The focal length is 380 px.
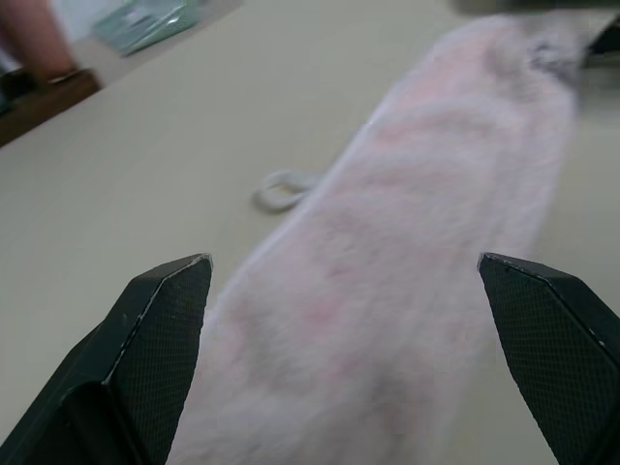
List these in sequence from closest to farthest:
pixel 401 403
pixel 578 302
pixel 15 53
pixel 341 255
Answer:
1. pixel 578 302
2. pixel 401 403
3. pixel 341 255
4. pixel 15 53

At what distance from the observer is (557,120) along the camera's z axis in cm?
23.5

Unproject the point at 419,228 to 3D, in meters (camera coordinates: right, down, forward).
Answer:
(0.054, -0.003, 0.189)

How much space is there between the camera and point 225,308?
6.90 inches

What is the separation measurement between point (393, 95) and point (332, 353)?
20.1cm

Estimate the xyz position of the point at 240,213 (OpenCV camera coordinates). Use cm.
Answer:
(-4.0, -1.2, 22.1)

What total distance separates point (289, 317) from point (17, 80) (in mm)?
400

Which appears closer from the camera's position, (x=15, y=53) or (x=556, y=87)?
(x=556, y=87)

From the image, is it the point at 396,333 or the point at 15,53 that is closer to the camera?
the point at 396,333

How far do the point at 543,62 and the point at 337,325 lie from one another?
0.248 metres

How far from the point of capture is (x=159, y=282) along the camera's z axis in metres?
0.074

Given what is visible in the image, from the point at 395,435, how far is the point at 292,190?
14.2cm

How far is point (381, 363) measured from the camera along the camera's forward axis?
0.146m

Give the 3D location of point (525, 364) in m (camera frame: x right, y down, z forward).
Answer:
(0.046, 0.028, 0.081)

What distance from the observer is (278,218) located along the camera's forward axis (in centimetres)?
21.2

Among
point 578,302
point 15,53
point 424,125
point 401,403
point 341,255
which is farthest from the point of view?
point 15,53

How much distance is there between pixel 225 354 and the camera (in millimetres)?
159

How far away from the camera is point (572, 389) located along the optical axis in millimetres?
66

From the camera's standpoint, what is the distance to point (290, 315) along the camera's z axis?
0.167 metres

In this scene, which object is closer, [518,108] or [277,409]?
[277,409]

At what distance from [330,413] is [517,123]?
0.673ft

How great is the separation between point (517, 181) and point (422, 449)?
0.147 metres

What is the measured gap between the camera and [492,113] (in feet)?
0.797
